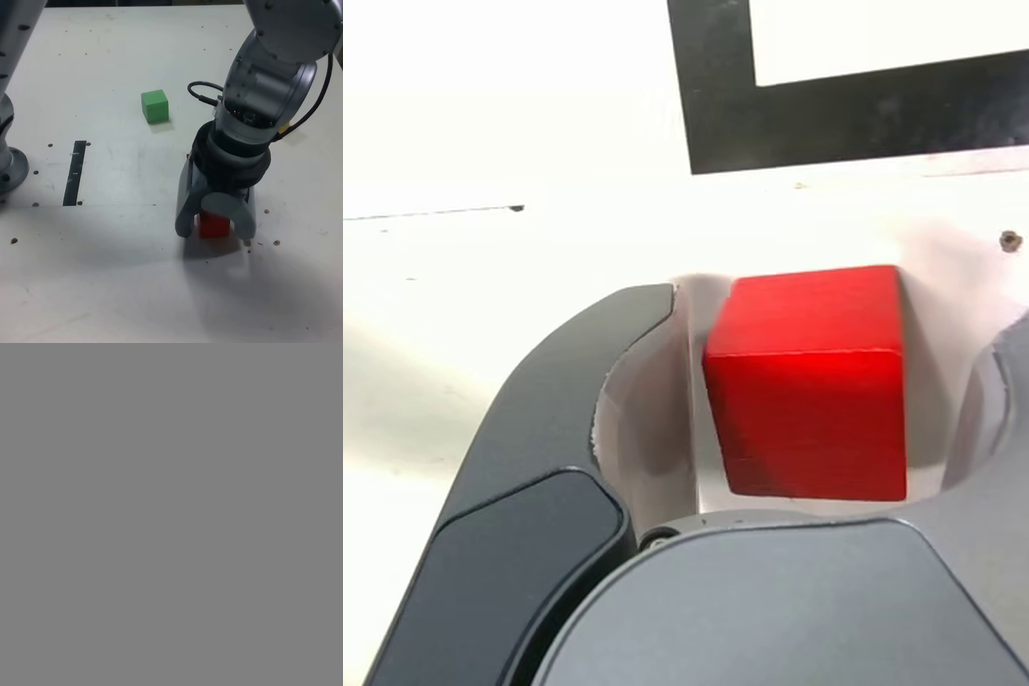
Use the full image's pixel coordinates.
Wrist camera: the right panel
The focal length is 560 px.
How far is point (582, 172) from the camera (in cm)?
14.5
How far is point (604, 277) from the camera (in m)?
0.160
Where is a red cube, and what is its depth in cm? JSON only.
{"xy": [808, 381], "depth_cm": 11.1}
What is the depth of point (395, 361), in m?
0.203
